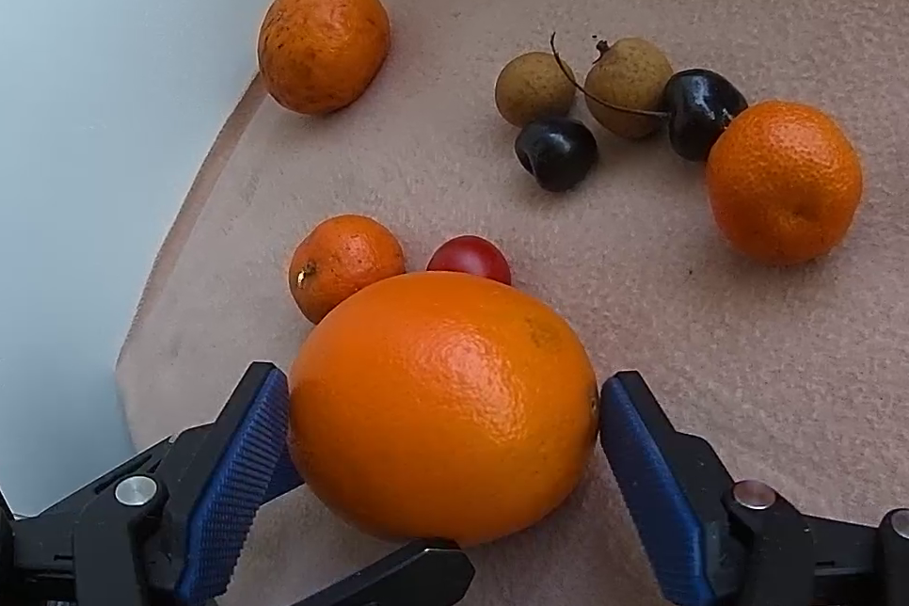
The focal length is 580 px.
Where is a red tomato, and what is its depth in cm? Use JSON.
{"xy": [468, 252], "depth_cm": 16.4}
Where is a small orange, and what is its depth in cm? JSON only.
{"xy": [326, 32], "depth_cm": 24.7}
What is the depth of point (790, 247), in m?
0.108
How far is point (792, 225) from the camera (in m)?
0.105
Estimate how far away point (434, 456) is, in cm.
9.8
